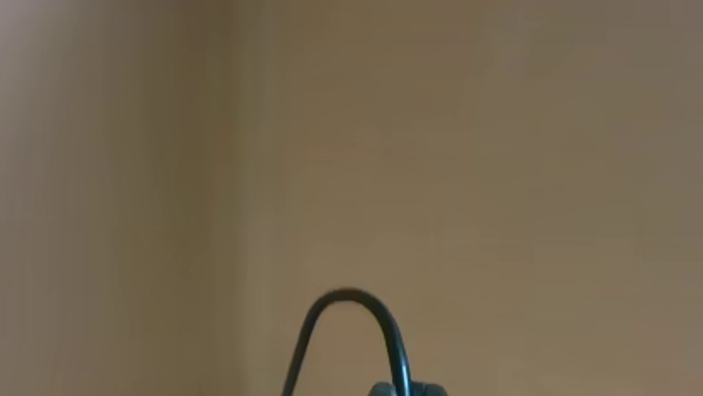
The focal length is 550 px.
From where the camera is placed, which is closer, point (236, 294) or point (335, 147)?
point (335, 147)

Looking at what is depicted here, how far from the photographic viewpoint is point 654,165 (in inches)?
13.27

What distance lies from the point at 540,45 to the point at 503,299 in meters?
0.19

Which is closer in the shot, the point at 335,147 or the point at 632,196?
the point at 632,196

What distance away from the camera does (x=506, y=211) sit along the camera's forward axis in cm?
40.1

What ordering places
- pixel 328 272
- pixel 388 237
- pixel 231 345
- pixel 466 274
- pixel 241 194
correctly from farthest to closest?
1. pixel 231 345
2. pixel 241 194
3. pixel 328 272
4. pixel 388 237
5. pixel 466 274

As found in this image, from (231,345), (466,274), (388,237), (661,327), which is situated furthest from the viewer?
(231,345)

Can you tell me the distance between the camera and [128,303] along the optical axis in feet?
1.67

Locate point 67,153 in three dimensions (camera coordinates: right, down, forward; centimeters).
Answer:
(-21.2, -3.3, 44.0)

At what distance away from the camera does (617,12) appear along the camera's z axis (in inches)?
13.51

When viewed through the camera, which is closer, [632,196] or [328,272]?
[632,196]

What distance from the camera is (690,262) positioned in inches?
12.89

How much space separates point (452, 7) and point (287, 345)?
357 mm

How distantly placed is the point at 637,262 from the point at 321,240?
0.27 meters

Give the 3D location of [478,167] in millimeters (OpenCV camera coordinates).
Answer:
(97, -23, 413)

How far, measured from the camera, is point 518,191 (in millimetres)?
394

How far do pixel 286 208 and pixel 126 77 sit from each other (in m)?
0.17

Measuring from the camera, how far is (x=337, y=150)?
49.1 centimetres

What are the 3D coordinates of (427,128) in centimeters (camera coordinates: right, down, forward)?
(6.1, -5.5, 43.6)

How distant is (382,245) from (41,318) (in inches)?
10.81

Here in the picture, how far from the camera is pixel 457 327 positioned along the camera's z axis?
0.43 metres

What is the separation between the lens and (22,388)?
459 millimetres

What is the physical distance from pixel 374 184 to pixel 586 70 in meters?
0.19
